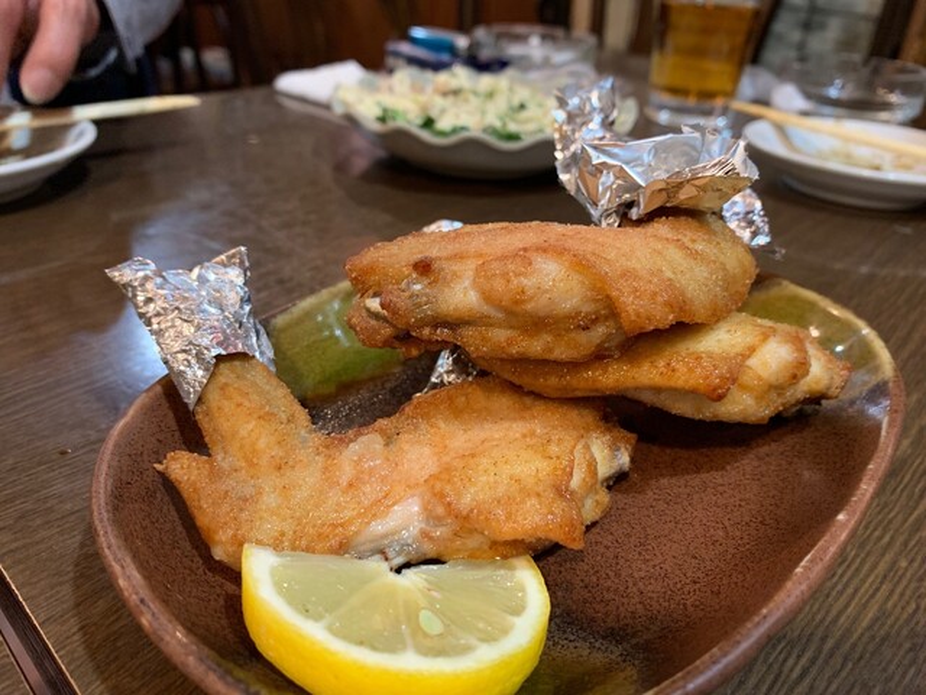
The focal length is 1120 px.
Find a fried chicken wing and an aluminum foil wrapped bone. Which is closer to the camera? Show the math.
Fried chicken wing: pixel (398, 472), depth ≈ 21.4 cm
Aluminum foil wrapped bone: pixel (650, 167), depth ≈ 25.5 cm
Compare the depths: 21.4 < 25.5
Closer to the camera: fried chicken wing
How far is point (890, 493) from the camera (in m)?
0.234
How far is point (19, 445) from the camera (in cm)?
23.8
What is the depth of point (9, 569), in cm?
21.3
